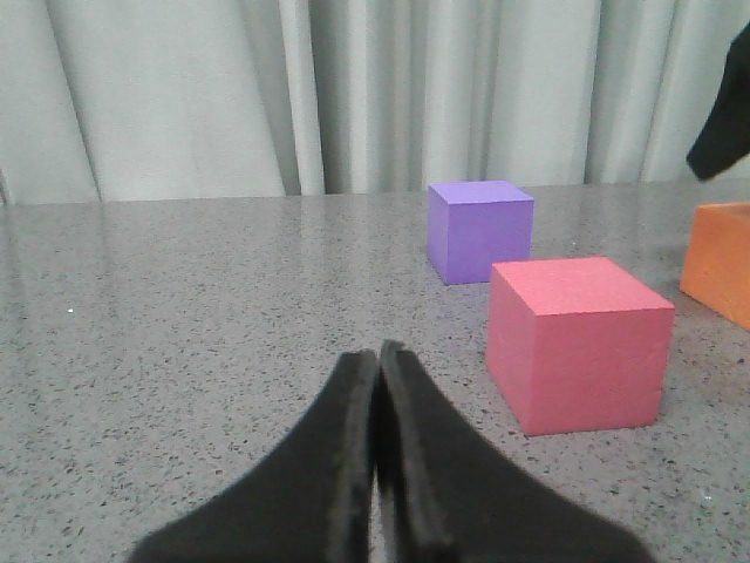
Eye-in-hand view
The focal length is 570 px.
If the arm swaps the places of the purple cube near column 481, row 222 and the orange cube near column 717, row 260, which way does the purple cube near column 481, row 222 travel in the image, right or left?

Right.

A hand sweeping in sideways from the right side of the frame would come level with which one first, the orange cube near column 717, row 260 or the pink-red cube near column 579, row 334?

The orange cube.

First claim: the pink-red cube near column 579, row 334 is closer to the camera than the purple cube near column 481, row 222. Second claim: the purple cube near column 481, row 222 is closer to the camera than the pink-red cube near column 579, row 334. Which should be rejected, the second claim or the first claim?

The second claim.

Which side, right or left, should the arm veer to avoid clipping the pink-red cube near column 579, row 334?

Left.

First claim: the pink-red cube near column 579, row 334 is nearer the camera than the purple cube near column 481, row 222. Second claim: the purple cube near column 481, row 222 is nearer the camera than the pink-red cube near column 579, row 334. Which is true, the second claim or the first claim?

The first claim.

